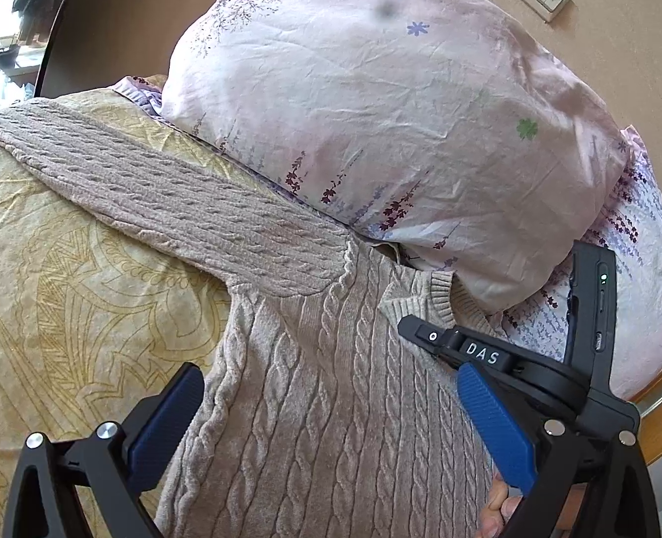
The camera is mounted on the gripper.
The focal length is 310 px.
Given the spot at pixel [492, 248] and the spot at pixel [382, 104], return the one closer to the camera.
the spot at pixel [382, 104]

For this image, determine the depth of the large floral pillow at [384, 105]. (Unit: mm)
228 millimetres

